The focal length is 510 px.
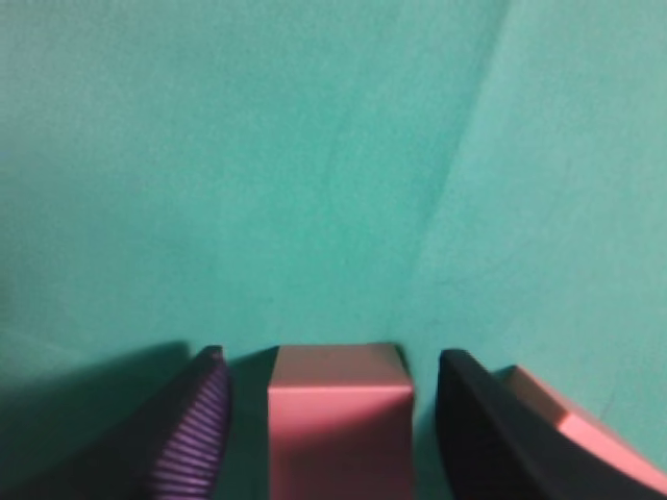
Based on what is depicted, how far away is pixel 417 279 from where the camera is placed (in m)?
0.137

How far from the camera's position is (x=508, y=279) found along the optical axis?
13.7 cm

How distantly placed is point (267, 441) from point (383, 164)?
0.266 ft

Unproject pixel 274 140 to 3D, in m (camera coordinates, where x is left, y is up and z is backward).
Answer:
(0.016, 0.024, -0.135)

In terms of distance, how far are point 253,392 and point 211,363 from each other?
0.037 metres

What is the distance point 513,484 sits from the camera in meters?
0.076

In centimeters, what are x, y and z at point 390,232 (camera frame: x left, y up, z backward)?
(-1.5, 0.0, -13.6)

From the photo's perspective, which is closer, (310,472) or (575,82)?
(310,472)

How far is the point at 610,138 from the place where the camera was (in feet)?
0.444

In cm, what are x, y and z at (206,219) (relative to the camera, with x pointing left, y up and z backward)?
(3.4, 0.3, -13.6)

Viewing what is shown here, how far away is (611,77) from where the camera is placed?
0.443 ft

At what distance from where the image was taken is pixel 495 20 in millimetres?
134

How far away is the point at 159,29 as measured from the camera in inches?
5.32

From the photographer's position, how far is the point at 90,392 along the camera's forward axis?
139mm

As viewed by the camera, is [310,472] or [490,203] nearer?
[310,472]

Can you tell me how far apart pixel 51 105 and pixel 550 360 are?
5.88 inches

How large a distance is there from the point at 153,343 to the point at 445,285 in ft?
0.261

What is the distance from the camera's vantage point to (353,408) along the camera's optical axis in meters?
0.106

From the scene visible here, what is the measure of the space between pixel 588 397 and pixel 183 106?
0.440 feet

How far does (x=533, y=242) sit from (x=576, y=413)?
0.141 feet
